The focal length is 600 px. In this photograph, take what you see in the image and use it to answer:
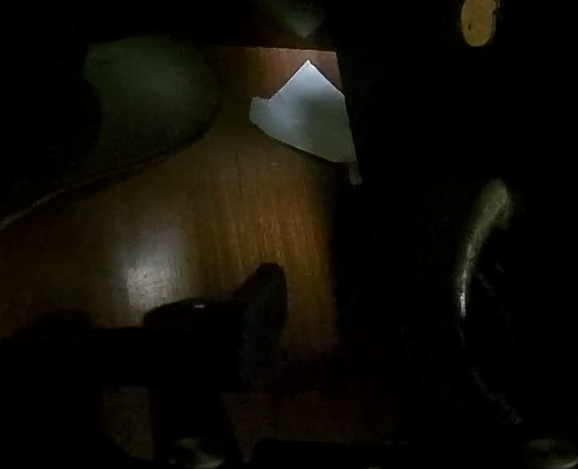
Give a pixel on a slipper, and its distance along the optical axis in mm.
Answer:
(116, 121), 423 mm

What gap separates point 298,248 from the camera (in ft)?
1.67

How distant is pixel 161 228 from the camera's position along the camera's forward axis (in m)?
0.47

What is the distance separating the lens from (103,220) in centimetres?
45.6

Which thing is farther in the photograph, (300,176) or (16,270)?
(300,176)

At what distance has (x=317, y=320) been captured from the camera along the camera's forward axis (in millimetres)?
500

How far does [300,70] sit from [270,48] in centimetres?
3.5

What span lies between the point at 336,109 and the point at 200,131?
14.1cm

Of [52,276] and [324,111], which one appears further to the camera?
[324,111]

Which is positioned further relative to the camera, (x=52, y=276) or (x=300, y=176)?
(x=300, y=176)

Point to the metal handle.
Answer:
(484,233)

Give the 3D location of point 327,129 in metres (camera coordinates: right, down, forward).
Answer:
(0.035, -0.096, 0.542)

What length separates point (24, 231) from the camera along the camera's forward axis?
0.43 m

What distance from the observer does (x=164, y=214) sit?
0.47m

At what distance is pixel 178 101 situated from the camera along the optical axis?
455 millimetres

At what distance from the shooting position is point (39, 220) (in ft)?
1.43

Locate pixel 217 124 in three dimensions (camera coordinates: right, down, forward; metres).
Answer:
(-0.063, -0.094, 0.506)

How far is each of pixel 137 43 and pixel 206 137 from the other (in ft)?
0.34

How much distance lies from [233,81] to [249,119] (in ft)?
0.12

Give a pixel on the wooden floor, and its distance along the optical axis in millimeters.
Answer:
[212,249], 482 millimeters
